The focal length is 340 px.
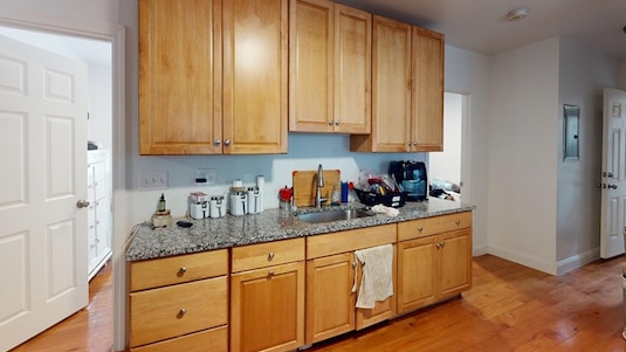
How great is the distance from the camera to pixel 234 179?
2462mm

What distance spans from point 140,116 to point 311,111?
110 cm

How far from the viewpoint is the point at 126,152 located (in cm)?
211

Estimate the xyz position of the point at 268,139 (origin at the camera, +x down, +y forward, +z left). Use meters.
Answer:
(-0.24, 2.23, 0.30)

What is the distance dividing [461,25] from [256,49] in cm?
212

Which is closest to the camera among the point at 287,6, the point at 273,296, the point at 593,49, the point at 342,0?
the point at 273,296

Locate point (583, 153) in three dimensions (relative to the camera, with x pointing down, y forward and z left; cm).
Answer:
(-25, 387, -308)

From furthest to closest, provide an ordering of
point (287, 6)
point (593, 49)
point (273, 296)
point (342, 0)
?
1. point (593, 49)
2. point (342, 0)
3. point (287, 6)
4. point (273, 296)

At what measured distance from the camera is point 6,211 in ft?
6.81

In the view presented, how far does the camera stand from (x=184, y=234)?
186 centimetres

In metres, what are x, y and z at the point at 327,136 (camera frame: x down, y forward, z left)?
(-0.34, 2.87, -0.12)

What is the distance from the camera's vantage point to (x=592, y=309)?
9.22 feet

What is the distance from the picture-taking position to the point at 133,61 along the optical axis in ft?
6.97

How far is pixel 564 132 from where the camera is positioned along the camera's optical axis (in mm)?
3582

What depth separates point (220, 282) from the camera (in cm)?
177

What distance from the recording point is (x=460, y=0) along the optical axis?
8.87ft

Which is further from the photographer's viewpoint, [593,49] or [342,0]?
[593,49]

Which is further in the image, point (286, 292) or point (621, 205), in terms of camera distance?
point (621, 205)

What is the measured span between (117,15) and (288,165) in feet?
4.87

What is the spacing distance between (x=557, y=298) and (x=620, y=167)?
213 centimetres

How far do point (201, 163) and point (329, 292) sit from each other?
1.24 meters

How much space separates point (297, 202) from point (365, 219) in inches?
25.3

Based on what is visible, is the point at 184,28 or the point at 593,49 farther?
the point at 593,49
